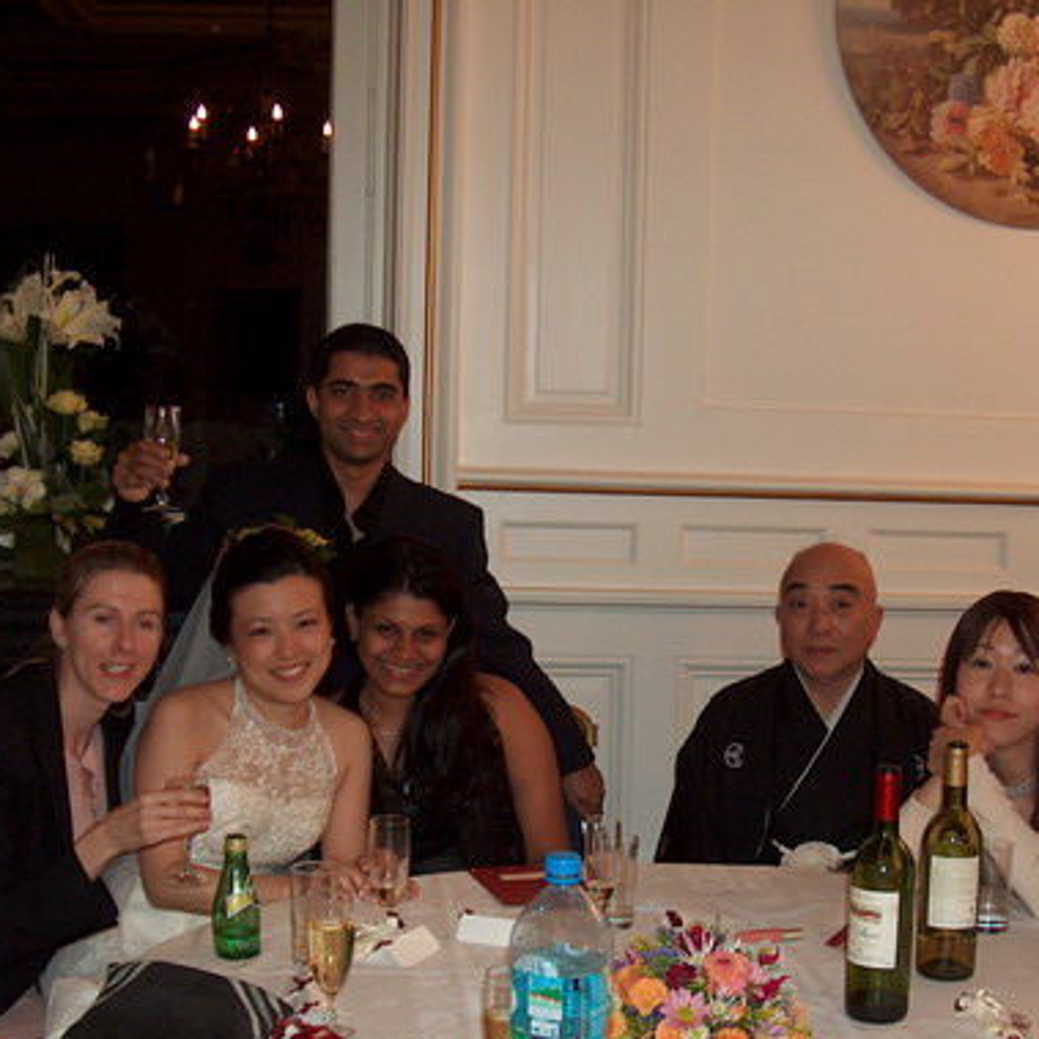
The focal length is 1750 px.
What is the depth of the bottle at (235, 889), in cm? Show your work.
Edges: (236, 833), (235, 961)
Physical size ≈ 16.7 cm
Size in the image = √((236 - 235)² + (961 - 833)²) = 128 px
Depth = focal length × physical size / size in the image = 1750 × 16.7 / 128 = 228.3 cm
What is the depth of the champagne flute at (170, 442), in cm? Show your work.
Edges: (162, 404), (166, 517)
Physical size ≈ 17.8 cm
Size in the image = √((166 - 162)² + (517 - 404)²) = 113 px
Depth = focal length × physical size / size in the image = 1750 × 17.8 / 113 = 275.7 cm
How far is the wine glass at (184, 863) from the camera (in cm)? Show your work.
Edges: (199, 782), (183, 886)
Physical size ≈ 14.1 cm
Size in the image = √((199 - 183)² + (886 - 782)²) = 105 px
Depth = focal length × physical size / size in the image = 1750 × 14.1 / 105 = 235.0 cm
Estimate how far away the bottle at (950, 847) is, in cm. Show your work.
Edges: (956, 741), (942, 982)
Physical size ≈ 31.1 cm
Size in the image = √((956 - 942)² + (982 - 741)²) = 241 px
Depth = focal length × physical size / size in the image = 1750 × 31.1 / 241 = 225.8 cm
